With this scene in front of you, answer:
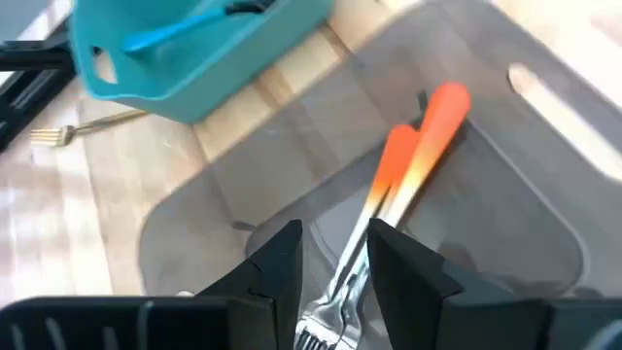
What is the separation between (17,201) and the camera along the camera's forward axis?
38.1cm

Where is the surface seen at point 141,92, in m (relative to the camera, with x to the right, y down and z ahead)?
(-0.146, -0.072, 0.274)

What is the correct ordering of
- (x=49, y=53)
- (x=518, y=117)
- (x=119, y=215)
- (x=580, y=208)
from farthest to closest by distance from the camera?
(x=49, y=53) → (x=119, y=215) → (x=518, y=117) → (x=580, y=208)

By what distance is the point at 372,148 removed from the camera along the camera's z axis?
0.211m

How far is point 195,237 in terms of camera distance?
25.5cm

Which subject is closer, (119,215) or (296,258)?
(296,258)

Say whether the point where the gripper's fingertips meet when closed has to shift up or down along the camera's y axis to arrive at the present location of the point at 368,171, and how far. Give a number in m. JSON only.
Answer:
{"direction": "up", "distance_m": 0.021}

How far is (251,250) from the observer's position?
0.758 ft

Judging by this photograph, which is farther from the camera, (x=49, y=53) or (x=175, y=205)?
(x=49, y=53)

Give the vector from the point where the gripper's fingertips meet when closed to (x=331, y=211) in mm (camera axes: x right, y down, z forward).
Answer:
(5, 5, 103)

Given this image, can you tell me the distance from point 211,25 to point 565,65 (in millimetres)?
280

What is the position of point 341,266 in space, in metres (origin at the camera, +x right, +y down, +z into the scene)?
(0.020, 0.057, 0.200)

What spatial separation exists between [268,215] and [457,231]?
4.94 inches

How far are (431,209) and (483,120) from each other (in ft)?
0.201

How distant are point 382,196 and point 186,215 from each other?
16.6 centimetres

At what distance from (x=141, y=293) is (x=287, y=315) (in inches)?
9.70

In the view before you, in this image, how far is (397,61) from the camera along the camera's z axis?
0.717 feet

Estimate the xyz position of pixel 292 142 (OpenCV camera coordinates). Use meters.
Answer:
(-0.013, -0.025, 0.238)

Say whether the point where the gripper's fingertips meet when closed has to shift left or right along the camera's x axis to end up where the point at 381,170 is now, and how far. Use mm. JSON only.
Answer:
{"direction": "right", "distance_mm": 34}

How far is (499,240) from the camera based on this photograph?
0.169 metres

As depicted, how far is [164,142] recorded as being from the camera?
296 mm

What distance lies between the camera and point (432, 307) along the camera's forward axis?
6.4 centimetres

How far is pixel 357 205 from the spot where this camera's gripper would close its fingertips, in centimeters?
9.9

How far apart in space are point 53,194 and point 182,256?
0.695ft

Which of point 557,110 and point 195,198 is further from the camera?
point 195,198

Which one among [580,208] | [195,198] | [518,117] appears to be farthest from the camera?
[195,198]

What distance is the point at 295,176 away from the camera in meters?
0.230
